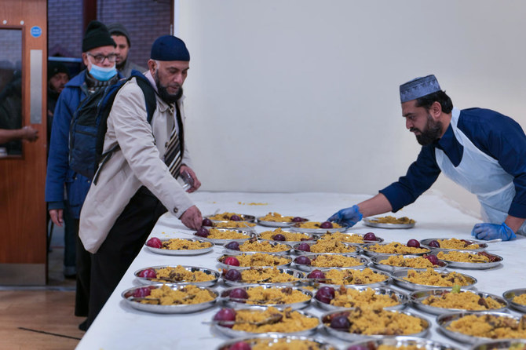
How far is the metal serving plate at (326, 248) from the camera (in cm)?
216.3
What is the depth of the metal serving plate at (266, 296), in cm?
141.1
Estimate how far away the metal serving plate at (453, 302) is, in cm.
148.0
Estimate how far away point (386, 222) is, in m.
3.061
